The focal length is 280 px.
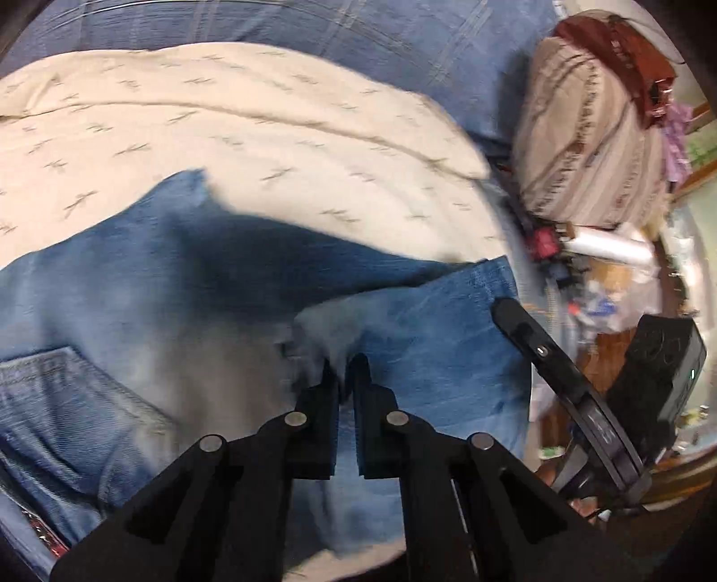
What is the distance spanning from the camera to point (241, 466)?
0.197 feet

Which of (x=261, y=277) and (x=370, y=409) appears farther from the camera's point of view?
(x=261, y=277)

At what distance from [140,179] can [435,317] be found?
0.665 ft

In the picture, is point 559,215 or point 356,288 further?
point 559,215

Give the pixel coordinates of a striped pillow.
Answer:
(592, 148)

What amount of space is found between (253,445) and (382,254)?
0.428 ft

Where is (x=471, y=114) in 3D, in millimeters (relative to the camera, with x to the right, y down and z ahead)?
(209, -297, 351)

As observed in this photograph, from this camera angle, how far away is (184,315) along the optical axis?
0.114 meters

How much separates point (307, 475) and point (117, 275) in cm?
11.4

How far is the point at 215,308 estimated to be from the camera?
0.406 feet

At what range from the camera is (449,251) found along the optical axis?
0.230 metres

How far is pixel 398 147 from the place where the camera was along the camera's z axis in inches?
9.69

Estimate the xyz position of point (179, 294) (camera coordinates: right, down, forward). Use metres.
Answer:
(-0.077, 0.000, 0.113)

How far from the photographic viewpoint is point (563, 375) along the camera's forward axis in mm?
110

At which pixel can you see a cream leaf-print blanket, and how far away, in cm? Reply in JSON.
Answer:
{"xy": [251, 130], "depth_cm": 18.3}

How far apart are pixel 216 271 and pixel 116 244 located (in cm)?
5.5

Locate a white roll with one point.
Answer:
(610, 249)

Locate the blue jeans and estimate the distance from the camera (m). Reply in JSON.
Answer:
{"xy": [148, 323], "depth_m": 0.101}

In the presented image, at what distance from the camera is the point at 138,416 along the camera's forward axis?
8.9 cm

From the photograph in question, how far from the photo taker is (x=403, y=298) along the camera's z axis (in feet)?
0.470
